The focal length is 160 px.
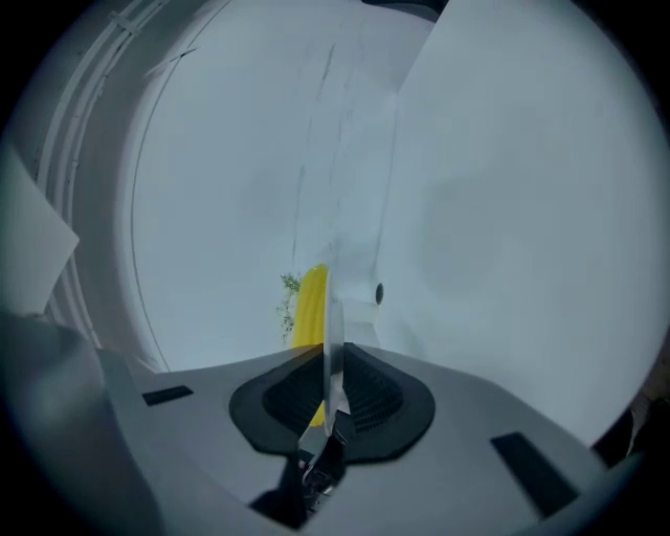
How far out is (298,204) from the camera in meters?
0.54

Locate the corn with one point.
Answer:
(312, 308)

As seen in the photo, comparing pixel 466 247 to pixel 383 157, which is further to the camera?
pixel 383 157

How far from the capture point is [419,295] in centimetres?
27.7

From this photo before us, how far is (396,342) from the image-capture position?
0.33 meters

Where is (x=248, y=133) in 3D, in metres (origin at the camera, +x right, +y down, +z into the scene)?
(-0.345, -0.522, 0.464)

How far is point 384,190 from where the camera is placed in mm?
531

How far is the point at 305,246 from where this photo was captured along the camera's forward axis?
1.882 feet

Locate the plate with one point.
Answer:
(333, 341)

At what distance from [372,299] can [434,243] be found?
0.34 metres

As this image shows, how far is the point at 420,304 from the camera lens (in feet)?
0.88

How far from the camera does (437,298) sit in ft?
0.73

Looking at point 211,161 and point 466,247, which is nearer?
point 466,247

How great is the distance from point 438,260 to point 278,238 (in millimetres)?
513

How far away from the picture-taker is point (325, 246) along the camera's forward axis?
22.64 inches

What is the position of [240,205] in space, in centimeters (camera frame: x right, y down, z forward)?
(-36.9, -23.2, 53.1)

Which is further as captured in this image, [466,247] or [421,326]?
[421,326]

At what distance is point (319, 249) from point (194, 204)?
58.9 cm

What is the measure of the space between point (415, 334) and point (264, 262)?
1.810 ft
